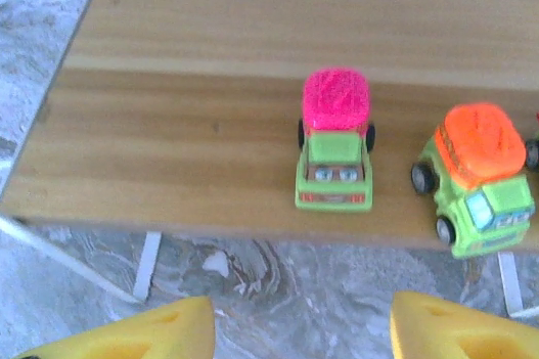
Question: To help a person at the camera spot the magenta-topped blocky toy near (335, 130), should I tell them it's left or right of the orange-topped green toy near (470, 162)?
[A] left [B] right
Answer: A

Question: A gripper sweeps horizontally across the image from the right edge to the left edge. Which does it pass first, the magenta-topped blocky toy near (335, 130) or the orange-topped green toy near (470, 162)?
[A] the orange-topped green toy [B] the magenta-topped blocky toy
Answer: A

